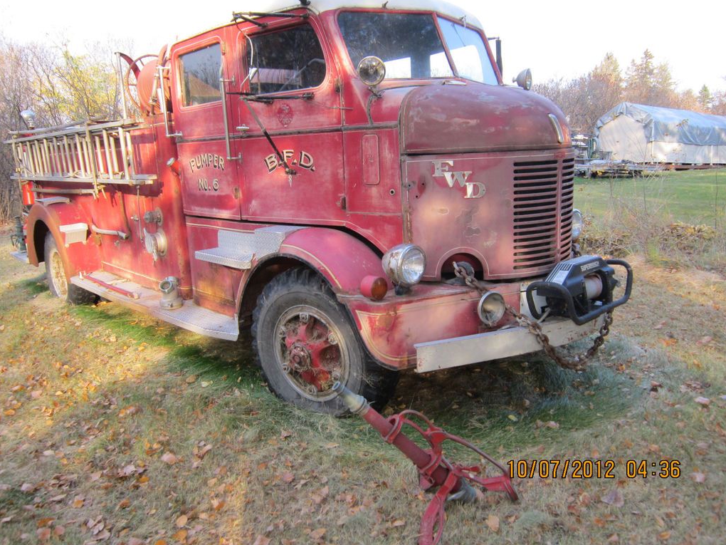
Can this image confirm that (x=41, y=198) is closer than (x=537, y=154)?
No

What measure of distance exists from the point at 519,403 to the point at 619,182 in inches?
347

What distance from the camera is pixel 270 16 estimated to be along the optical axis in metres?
3.86

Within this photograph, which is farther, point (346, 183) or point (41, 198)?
point (41, 198)

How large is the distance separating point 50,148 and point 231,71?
359 cm

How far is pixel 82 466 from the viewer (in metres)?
3.48

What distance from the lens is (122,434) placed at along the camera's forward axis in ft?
12.5

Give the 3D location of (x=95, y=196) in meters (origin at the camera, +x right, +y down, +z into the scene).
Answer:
(-2.87, -0.81, 5.97)

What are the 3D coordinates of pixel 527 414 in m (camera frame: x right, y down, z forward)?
(1.16, 1.00, 3.93)

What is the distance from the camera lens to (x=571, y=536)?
2.65 meters

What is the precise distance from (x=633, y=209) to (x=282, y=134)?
6258 millimetres

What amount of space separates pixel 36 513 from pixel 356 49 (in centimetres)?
340

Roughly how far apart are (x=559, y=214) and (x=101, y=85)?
55.2 ft

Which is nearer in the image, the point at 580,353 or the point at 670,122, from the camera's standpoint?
the point at 580,353

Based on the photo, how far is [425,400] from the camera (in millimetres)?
4172

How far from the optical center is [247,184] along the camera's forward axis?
4394 mm

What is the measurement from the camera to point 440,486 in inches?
112

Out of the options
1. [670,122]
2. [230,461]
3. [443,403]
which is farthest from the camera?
[670,122]

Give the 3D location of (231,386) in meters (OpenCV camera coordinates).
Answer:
(-1.05, 0.91, 4.44)

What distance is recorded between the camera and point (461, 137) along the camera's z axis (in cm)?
344

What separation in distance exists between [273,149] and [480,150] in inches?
60.6

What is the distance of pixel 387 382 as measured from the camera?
3668 mm

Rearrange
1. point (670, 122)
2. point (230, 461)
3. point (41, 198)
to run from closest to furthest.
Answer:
1. point (230, 461)
2. point (41, 198)
3. point (670, 122)
